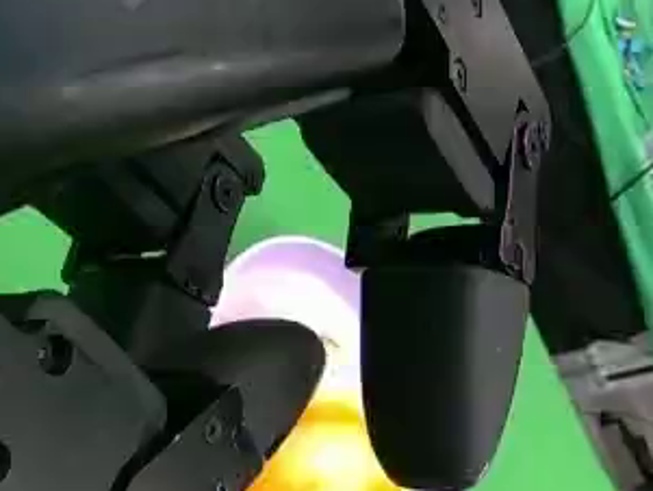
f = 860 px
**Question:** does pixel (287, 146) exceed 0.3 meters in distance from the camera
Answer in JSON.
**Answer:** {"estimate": true}

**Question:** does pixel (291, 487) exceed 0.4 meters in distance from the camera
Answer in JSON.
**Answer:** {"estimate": false}

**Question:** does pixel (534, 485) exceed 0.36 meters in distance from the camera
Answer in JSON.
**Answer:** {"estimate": true}

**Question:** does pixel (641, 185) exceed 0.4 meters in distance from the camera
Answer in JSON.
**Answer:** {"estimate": true}

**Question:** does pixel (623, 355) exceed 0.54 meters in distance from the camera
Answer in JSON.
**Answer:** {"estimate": true}

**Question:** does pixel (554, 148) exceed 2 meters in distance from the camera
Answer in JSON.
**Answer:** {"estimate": false}

